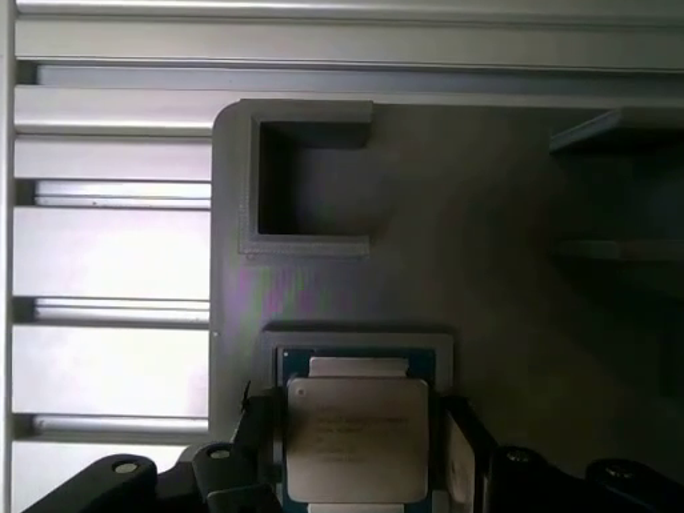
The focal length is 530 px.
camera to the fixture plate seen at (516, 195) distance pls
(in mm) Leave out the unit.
169

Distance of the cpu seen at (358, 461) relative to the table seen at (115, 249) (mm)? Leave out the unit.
103

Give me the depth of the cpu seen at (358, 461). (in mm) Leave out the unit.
156

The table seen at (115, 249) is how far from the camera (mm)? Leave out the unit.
172

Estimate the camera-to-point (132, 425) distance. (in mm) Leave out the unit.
175

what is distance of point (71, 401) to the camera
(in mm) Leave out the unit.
173

